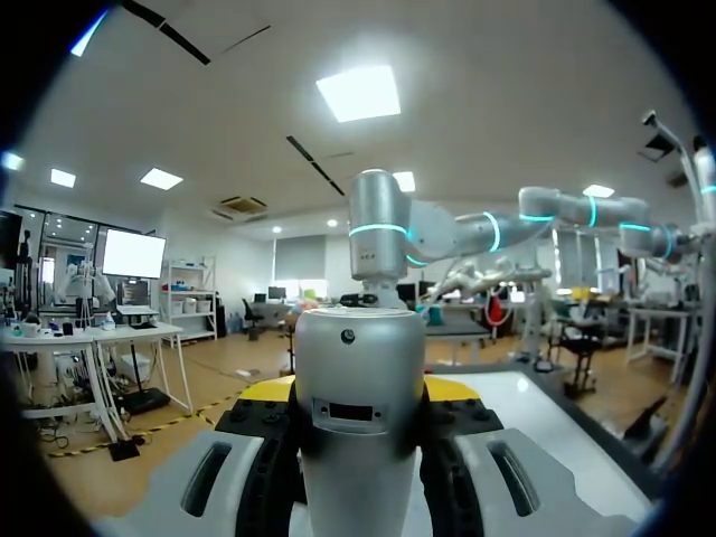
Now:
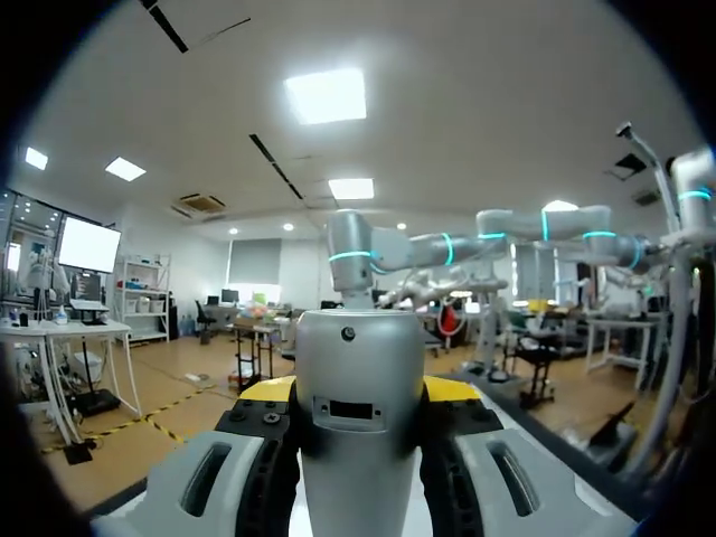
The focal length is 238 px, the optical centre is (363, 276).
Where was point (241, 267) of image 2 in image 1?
[286, 265]
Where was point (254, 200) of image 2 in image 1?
[296, 199]
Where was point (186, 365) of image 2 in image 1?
[235, 361]
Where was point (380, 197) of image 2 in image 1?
[423, 189]
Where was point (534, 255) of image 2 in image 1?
[575, 242]
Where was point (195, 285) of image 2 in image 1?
[241, 284]
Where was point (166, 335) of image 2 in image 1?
[213, 333]
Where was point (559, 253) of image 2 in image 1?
[600, 239]
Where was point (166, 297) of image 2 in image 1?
[212, 297]
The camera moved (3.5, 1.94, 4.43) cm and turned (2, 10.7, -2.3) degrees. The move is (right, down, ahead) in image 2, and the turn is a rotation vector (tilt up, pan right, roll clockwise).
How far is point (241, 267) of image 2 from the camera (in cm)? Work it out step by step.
Same point in image 1: (286, 265)
Lens distortion: too large to triangulate
Depth ≈ 505.9 cm
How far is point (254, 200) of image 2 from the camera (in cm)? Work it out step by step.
Same point in image 1: (296, 199)
Lens distortion: too large to triangulate
Depth ≈ 355.5 cm
